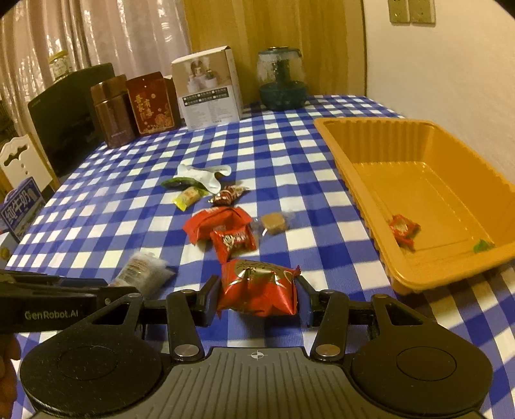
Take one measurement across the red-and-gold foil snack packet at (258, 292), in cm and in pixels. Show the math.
Physical span ≈ 3.1 cm
Endpoints: (256, 315), (262, 262)
Span in pixels = √((262 - 256)² + (315 - 262)²) = 53 px
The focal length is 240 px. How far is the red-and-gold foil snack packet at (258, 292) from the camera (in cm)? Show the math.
Distance = focal length · physical span / span in pixels = 240 · 3.1 / 53 = 14.0 cm
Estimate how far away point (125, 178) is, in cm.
40.4
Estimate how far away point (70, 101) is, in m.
0.593
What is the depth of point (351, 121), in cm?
29.9
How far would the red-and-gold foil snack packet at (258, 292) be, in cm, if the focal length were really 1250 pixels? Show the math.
Distance = focal length · physical span / span in pixels = 1250 · 3.1 / 53 = 73.1 cm
